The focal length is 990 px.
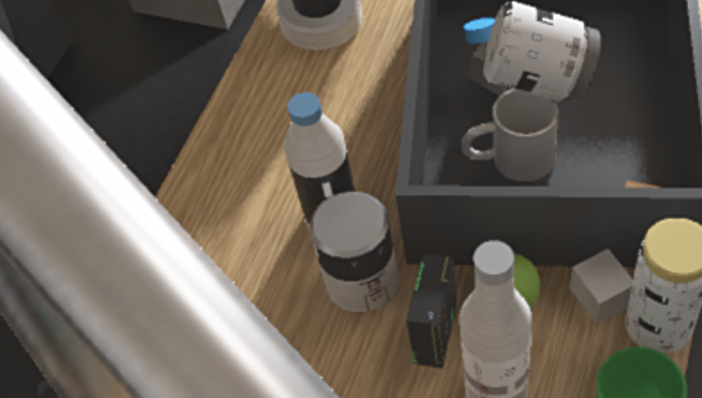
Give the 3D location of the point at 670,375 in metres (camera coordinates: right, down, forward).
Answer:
(0.295, 0.163, 0.886)

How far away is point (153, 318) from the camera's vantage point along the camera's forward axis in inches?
20.25

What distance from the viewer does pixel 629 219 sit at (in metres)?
0.915

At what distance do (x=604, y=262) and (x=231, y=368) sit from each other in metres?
0.530

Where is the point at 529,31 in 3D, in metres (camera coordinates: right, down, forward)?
(0.173, -0.163, 0.961)

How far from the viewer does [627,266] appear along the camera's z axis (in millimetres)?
979

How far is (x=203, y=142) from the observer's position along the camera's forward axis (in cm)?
115.3

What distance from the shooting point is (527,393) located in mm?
902

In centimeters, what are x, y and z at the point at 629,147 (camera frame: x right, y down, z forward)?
(30.5, -5.7, 106.6)

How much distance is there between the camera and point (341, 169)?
976 millimetres

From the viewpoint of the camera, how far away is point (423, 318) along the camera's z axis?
2.890 feet

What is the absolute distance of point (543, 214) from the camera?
92.2cm

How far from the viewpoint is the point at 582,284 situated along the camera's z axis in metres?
0.936
